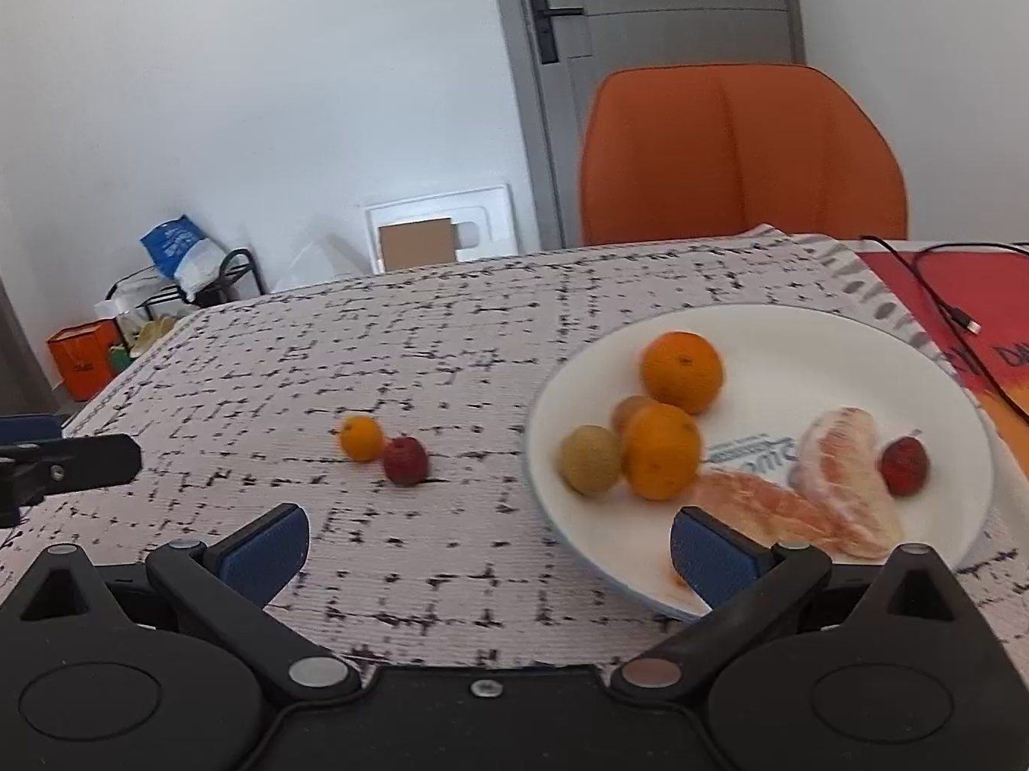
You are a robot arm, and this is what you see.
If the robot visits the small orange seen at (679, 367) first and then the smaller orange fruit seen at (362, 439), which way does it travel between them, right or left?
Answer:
left
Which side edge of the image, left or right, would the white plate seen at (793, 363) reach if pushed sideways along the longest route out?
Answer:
left
